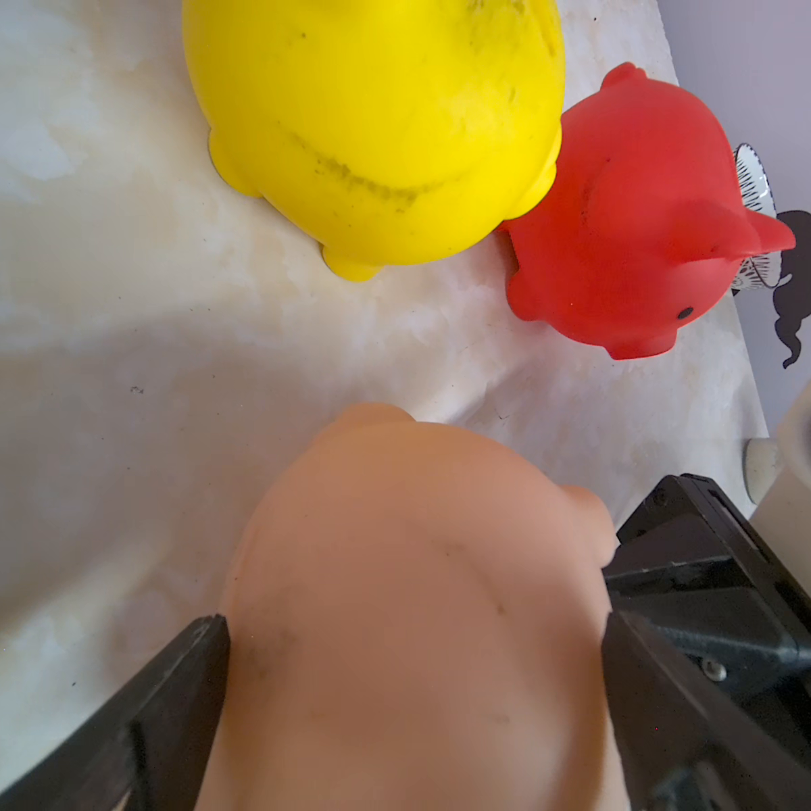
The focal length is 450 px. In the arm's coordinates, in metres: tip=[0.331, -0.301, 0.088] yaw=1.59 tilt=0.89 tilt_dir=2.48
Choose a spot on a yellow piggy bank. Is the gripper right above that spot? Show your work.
Yellow piggy bank: pixel (385, 111)
Where the gripper would land: (410, 645)
Gap right in the image ~ -0.010 m
Gap up in the image ~ 0.112 m
Image right, in the arm's axes = (cos(yaw), sin(yaw)) = (cos(1.59), sin(1.59)) = (-0.019, 1.000)
Image up, in the arm's axes = (-sin(yaw), cos(yaw)) = (-1.000, -0.019)
Move = gap right * image right + gap up * image up = -0.010 * (-0.019, 1.000) + 0.112 * (-1.000, -0.019) = (-0.112, -0.012) m
New position = tip + move = (0.331, -0.301) + (-0.112, -0.012) = (0.219, -0.313) m
Length of the move = sqrt((-0.112)**2 + (-0.012)**2) = 0.113 m
Lined up (within 0.02 m)? 0.113 >= 0.02, so no
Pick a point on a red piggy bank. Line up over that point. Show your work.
Red piggy bank: pixel (637, 238)
Where the gripper would land: (410, 645)
Gap right in the image ~ 0.119 m
Gap up in the image ~ 0.124 m
Image right, in the arm's axes = (cos(yaw), sin(yaw)) = (cos(1.59), sin(1.59)) = (-0.019, 1.000)
Image up, in the arm's axes = (-sin(yaw), cos(yaw)) = (-1.000, -0.019)
Move = gap right * image right + gap up * image up = 0.119 * (-0.019, 1.000) + 0.124 * (-1.000, -0.019) = (-0.126, 0.117) m
New position = tip + move = (0.331, -0.301) + (-0.126, 0.117) = (0.205, -0.184) m
Length of the move = sqrt((-0.126)**2 + 0.117**2) = 0.172 m
Already lined up (within 0.02 m)? 0.172 >= 0.02, so no
